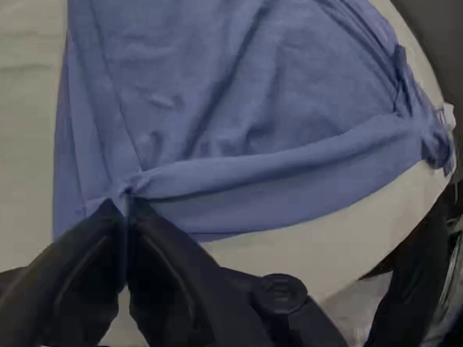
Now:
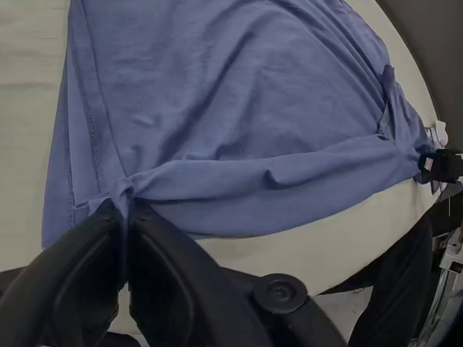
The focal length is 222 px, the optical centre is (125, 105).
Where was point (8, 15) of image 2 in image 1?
out of view
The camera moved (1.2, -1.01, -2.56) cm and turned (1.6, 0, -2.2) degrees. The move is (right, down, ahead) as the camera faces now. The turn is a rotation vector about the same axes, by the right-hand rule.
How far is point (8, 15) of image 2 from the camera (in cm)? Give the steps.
Match in image 1: out of view, so can't triangulate
Depth ≈ 25.1 cm
